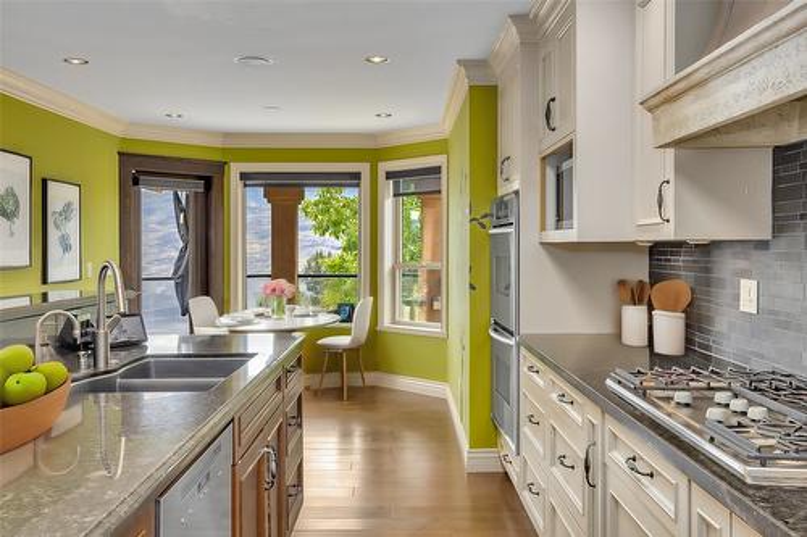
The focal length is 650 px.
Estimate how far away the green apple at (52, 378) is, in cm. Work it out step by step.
Edges: (44, 391), (69, 377)
Real size across the line of sight ≈ 6.2 cm
Apparent size = √((69 − 44)² + (391 − 377)²) = 29 px
Distance from the camera = focal length × real size ÷ apparent size = 650 × 6.2 ÷ 29 = 139.0 cm
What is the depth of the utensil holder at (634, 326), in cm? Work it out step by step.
Edges: (634, 304), (634, 347)
Real size across the line of sight ≈ 18.9 cm
Apparent size = 347 − 304 = 43 px
Distance from the camera = focal length × real size ÷ apparent size = 650 × 18.9 ÷ 43 = 285.7 cm
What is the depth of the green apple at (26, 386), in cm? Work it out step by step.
Edges: (0, 393), (47, 381)
Real size across the line of sight ≈ 9.9 cm
Apparent size = √((47 − 0)² + (393 − 381)²) = 49 px
Distance from the camera = focal length × real size ÷ apparent size = 650 × 9.9 ÷ 49 = 131.3 cm
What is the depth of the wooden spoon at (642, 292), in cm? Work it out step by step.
Edges: (642, 279), (642, 305)
Real size across the line of sight ≈ 12.3 cm
Apparent size = 305 − 279 = 26 px
Distance from the camera = focal length × real size ÷ apparent size = 650 × 12.3 ÷ 26 = 307.5 cm
